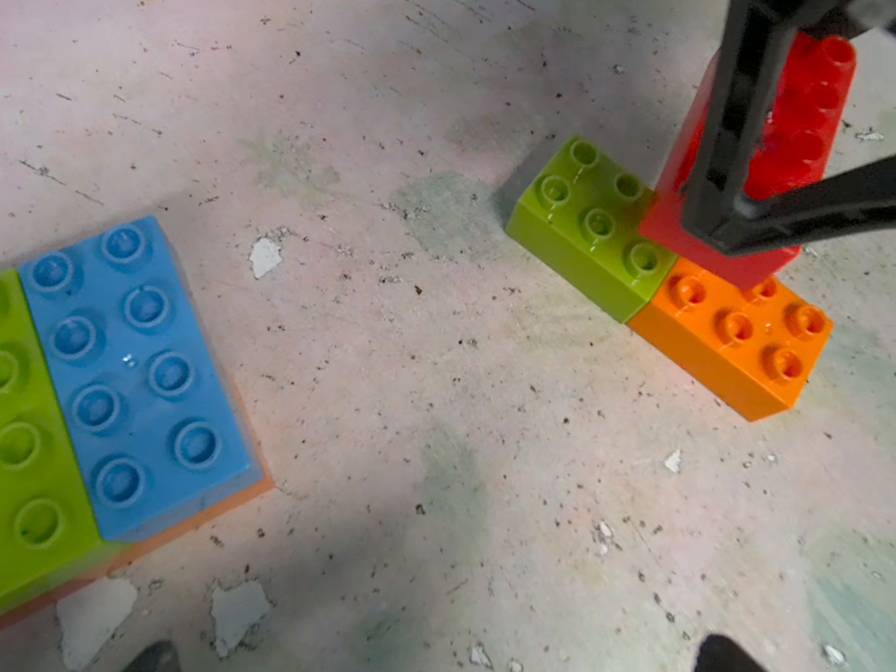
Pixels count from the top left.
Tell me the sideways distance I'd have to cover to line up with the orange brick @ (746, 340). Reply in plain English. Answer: Roughly 87mm right for the orange brick @ (746, 340).
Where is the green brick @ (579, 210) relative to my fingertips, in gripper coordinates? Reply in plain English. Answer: You'd move 42mm right, 31mm up and 109mm forward.
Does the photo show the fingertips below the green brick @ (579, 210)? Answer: Yes.
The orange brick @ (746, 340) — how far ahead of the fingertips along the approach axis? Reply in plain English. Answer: Roughly 84mm ahead of the tips.
